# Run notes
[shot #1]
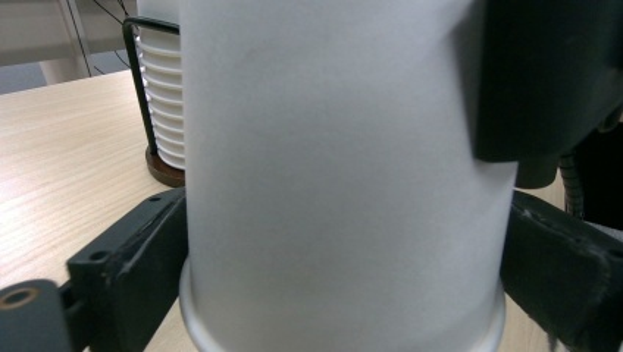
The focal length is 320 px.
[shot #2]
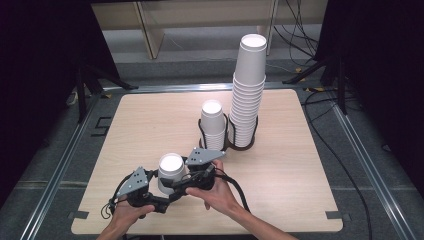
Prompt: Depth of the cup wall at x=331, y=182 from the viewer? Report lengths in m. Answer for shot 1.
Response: 0.050 m

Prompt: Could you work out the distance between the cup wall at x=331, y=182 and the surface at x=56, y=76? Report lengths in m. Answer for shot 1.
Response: 1.459 m

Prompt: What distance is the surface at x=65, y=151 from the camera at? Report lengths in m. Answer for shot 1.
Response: 0.287 m

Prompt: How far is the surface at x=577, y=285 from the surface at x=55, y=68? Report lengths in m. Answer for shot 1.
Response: 1.473 m

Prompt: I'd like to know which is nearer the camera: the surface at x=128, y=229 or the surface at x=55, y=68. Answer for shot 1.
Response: the surface at x=128, y=229

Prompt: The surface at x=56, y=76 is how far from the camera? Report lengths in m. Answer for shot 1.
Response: 1.129 m

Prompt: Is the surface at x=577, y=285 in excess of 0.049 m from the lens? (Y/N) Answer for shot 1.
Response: Y

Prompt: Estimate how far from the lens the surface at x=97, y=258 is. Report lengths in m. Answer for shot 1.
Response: 0.062 m

